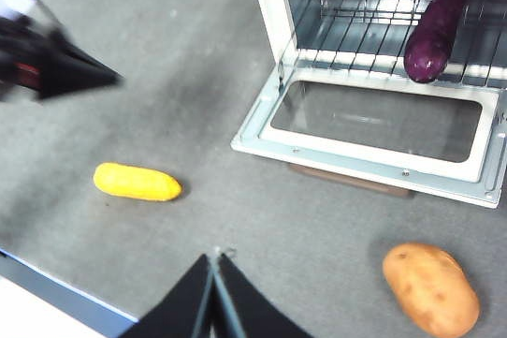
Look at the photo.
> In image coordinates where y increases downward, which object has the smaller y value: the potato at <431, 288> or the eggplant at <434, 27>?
the eggplant
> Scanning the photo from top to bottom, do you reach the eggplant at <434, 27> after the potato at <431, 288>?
no
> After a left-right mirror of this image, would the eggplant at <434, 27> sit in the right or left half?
left
